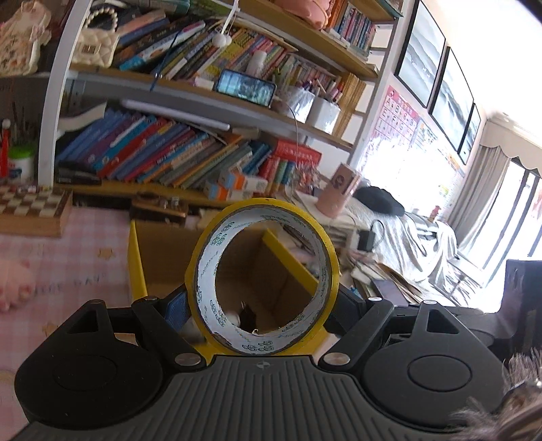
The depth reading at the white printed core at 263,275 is 44.9 cm.
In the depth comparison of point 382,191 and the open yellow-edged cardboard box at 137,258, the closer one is the open yellow-edged cardboard box at 137,258.
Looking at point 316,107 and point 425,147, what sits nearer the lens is point 316,107.
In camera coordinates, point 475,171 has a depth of 246.8 cm.
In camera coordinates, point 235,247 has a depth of 43.4 cm.
